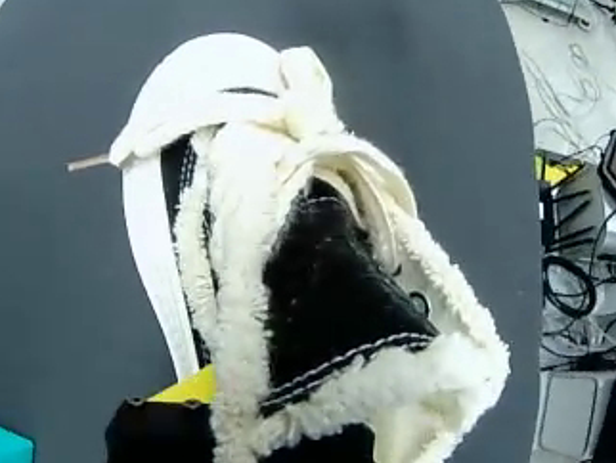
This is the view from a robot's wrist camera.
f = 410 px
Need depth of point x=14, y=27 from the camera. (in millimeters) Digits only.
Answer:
377
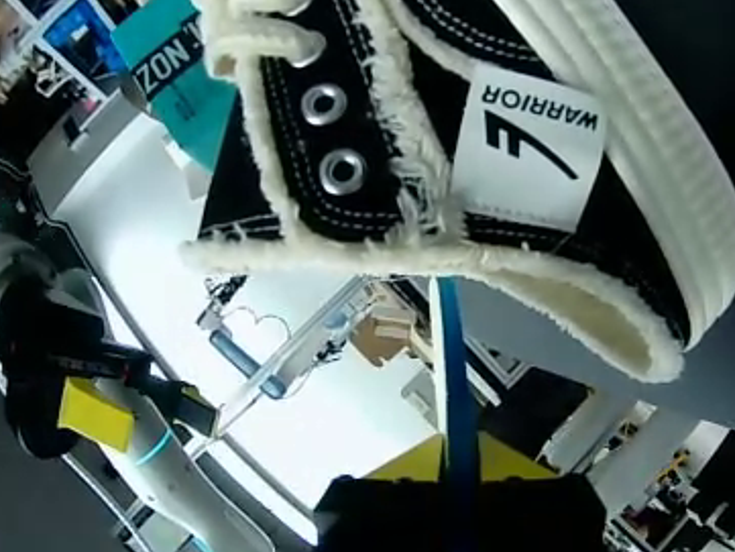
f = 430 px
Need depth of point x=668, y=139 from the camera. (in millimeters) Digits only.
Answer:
87
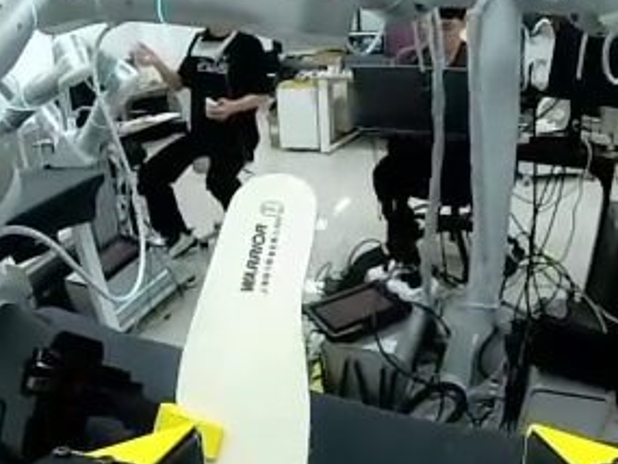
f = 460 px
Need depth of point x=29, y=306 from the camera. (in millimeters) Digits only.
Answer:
316
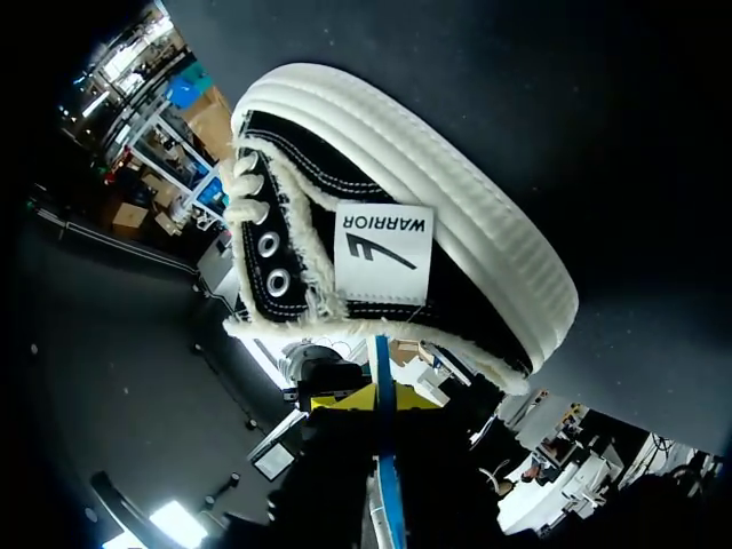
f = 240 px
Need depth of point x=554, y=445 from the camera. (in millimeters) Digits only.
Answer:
2030
